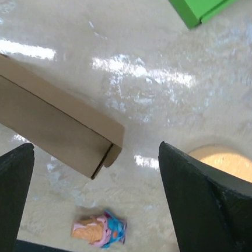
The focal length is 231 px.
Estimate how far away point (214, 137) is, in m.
0.301
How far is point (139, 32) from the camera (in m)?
0.292
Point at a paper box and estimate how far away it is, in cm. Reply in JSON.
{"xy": [35, 113], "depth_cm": 22.4}
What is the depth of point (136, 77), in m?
0.300
